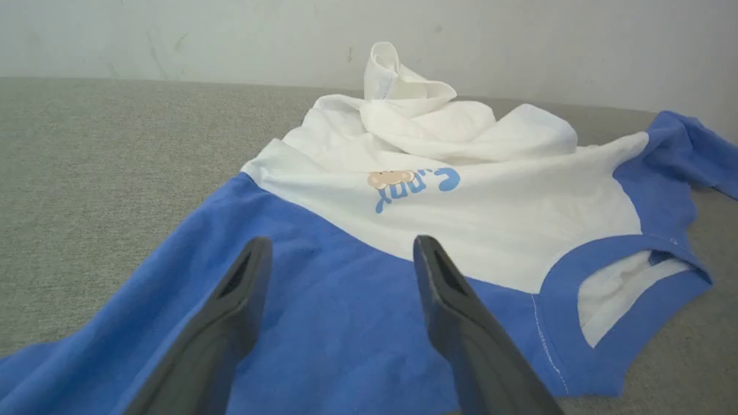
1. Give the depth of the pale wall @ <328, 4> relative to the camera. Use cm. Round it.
46
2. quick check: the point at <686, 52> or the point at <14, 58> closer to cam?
point at <14, 58>
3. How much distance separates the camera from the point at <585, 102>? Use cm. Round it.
67
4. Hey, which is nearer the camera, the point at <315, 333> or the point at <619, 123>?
point at <315, 333>
